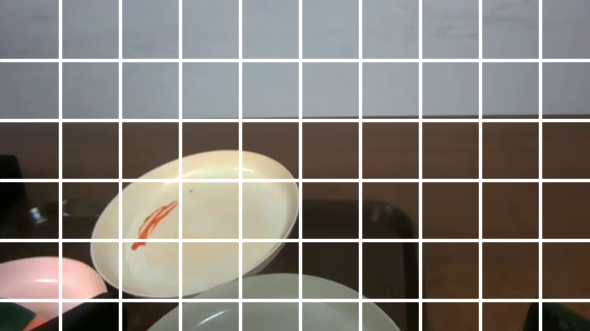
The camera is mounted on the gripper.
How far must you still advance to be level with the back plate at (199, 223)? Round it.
26 centimeters
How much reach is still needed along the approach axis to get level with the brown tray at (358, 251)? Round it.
23 centimeters
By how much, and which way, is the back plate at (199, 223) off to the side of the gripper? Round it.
left 12 centimeters
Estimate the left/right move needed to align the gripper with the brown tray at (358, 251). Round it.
right 3 centimeters
